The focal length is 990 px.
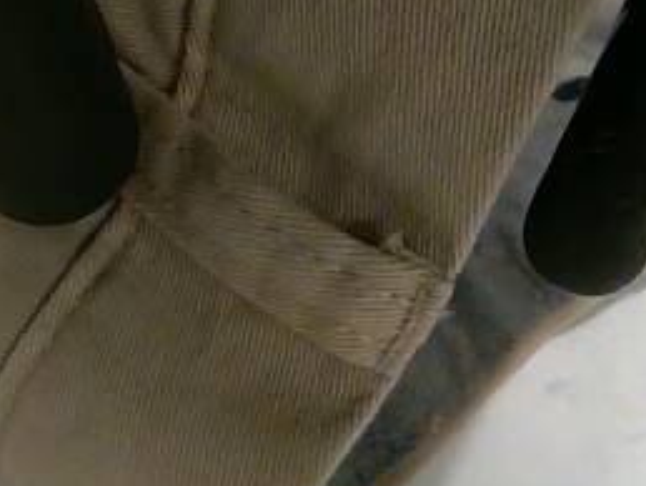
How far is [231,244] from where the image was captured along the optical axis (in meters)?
0.110

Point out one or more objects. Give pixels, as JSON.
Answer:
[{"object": "waistband", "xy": [244, 301]}]

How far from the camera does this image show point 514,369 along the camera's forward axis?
182mm

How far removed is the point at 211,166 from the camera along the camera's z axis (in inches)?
4.36

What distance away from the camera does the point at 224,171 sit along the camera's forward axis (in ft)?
0.362

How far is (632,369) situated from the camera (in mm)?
197

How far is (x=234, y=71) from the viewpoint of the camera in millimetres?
107
